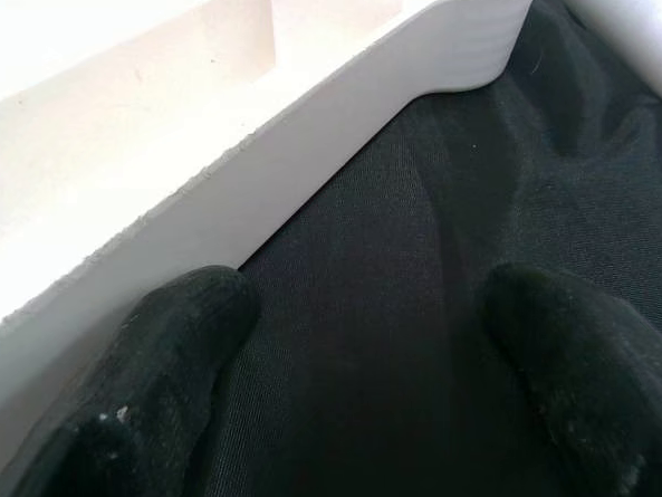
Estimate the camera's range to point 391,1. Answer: 13.0 cm
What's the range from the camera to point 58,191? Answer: 12.2 cm
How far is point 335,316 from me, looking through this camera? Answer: 10.2 cm
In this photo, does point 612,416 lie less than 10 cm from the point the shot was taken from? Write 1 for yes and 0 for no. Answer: 1
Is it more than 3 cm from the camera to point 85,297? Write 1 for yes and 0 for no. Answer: 1
